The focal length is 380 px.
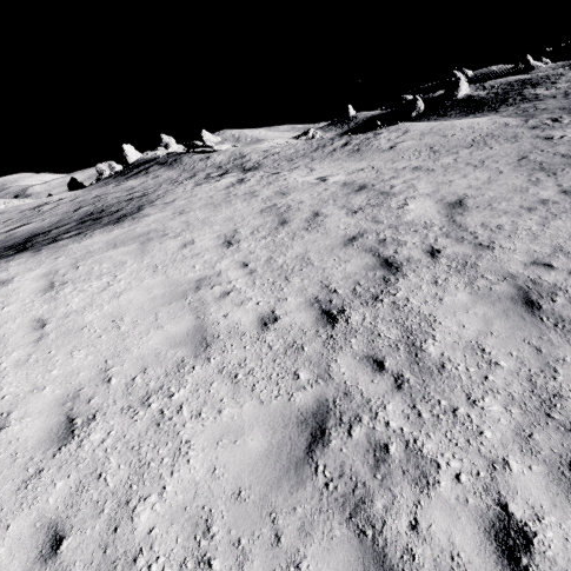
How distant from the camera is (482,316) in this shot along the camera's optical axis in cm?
603

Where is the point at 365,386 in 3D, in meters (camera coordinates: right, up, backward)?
(1.03, -1.30, -4.99)

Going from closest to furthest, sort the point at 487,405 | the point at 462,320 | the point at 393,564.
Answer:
the point at 393,564, the point at 487,405, the point at 462,320

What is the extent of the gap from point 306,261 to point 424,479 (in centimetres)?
528

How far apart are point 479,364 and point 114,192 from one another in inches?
926

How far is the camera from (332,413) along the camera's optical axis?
4.67 m

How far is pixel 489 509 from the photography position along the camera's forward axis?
3.59m

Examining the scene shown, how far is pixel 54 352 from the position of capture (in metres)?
6.06

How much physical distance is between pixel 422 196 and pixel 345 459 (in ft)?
33.2

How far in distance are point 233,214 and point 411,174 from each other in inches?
310

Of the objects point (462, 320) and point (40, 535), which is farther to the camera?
point (462, 320)

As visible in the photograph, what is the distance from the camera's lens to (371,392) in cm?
490

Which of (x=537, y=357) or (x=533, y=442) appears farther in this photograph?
(x=537, y=357)

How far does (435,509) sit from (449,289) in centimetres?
407

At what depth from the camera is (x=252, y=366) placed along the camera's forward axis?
5498 millimetres

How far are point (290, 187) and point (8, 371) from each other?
12.4 meters

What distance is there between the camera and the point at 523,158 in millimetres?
14445

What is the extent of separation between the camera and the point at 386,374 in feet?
16.9

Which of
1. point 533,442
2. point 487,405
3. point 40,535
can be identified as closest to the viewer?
point 40,535

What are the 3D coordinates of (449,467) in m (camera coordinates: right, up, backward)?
(1.64, -1.83, -3.96)

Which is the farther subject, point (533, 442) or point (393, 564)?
point (533, 442)

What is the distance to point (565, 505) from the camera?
11.7 feet

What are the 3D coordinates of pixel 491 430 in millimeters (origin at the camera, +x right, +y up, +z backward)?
(2241, -1569, -4288)
